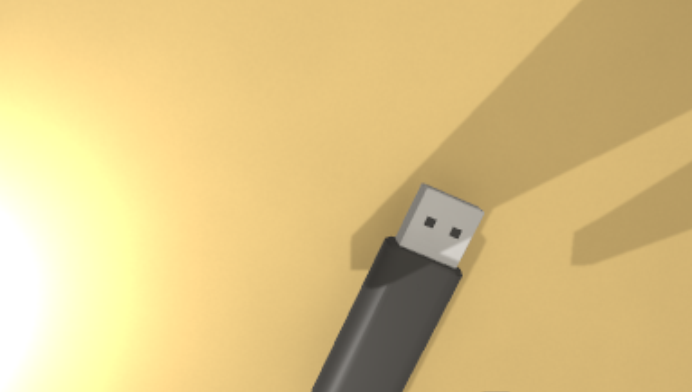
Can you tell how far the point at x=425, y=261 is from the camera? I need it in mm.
110 mm
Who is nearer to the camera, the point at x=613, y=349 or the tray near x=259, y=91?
the tray near x=259, y=91
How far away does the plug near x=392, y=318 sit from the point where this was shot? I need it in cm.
11.2 cm
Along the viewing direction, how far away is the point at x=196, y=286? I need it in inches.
4.6 in
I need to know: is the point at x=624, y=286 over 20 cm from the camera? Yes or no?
no
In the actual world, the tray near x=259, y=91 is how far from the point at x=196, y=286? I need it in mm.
40 mm
